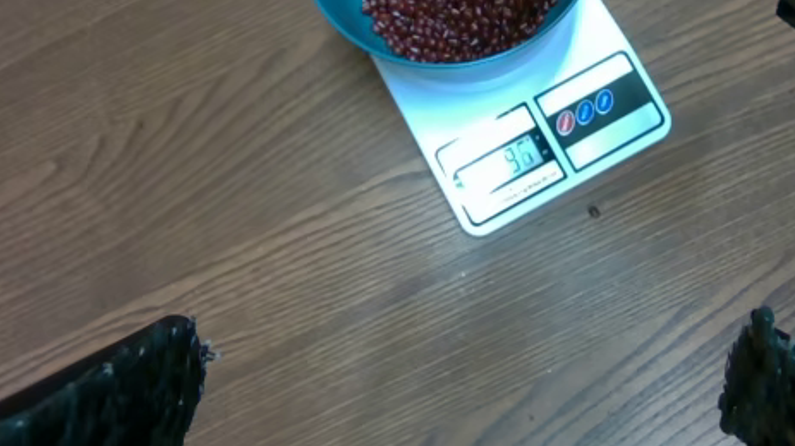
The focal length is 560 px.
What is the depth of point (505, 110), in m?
0.362
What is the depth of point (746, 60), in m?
0.380
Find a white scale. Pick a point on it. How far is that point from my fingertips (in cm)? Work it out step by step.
Where the fingertips would meet: pixel (469, 349), depth ~ 9.5 cm
White scale: pixel (527, 122), depth ~ 36.1 cm
Ahead = object depth - fingertip depth = 36.1 - 9.5 = 26.6 cm
Right of the fingertips ~ 3.5 cm
Down from the fingertips ~ -5.3 cm
Distance = sqrt(ahead**2 + right**2 + down**2) = sqrt(26.6**2 + 3.5**2 + (-5.3)**2) = 27.3 cm
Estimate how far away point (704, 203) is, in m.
0.363
